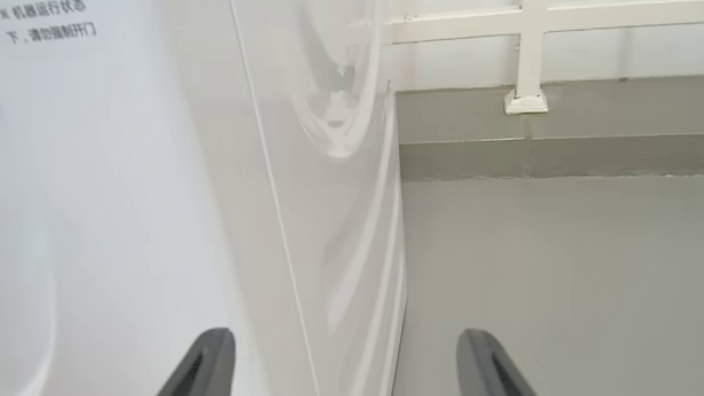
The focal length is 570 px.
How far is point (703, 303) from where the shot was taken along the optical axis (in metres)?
0.717

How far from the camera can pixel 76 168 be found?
0.192 metres

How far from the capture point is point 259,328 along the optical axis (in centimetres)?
22.5

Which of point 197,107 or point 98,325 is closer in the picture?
point 197,107

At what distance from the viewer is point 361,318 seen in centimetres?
43.8

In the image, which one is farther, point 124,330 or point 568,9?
point 568,9

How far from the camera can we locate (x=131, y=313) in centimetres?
22.2

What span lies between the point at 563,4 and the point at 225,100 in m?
1.047

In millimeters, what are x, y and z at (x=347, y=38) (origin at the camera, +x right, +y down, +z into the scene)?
(-4, -105, 404)

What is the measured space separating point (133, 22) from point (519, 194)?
91.1cm

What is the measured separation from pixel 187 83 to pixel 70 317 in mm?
120

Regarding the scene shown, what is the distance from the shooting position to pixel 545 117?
1.095 metres

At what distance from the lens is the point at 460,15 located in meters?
1.102

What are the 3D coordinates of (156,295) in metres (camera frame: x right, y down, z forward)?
(-0.077, 0.038, 0.214)

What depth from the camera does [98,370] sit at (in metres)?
0.243

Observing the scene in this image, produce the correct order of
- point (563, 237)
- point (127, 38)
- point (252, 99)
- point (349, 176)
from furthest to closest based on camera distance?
point (563, 237) > point (349, 176) > point (252, 99) > point (127, 38)

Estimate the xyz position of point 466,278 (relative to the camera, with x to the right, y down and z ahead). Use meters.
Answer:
(0.164, 0.117, 0.812)

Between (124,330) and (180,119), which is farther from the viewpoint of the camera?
(124,330)

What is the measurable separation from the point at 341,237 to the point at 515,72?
2.975ft

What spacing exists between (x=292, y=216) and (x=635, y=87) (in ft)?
3.577

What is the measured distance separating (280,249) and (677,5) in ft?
3.377

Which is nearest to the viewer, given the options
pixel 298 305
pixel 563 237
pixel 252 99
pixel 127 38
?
pixel 127 38

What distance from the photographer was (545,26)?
3.501 ft
